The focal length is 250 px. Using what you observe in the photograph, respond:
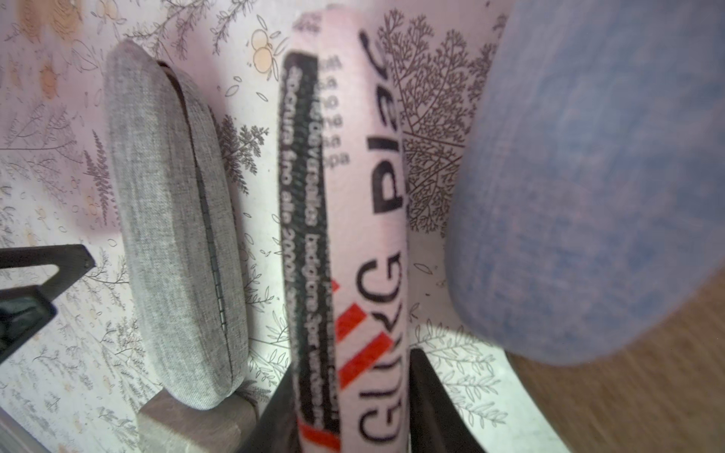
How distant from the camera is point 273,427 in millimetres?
61

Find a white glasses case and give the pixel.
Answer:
[344,219]

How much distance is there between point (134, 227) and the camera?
0.337 ft

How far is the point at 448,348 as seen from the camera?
0.368 ft

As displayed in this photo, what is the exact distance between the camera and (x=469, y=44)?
0.09m

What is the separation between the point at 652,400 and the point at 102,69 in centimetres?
26.8

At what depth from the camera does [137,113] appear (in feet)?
0.30

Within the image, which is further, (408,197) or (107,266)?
(107,266)

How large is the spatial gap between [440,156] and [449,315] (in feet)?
0.21

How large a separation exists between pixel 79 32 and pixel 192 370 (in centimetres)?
19.1

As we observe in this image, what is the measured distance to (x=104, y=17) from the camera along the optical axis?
0.458ft

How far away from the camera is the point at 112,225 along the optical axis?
17.1 centimetres

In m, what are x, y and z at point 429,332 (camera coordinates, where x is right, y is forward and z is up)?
(0.032, 0.113, -0.045)

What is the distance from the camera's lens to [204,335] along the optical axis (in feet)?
0.37

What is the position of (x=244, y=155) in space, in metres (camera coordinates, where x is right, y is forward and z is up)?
(-0.056, 0.126, 0.032)

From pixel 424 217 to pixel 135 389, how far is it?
256 millimetres

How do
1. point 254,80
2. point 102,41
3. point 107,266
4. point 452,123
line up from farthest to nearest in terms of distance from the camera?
point 107,266, point 102,41, point 254,80, point 452,123
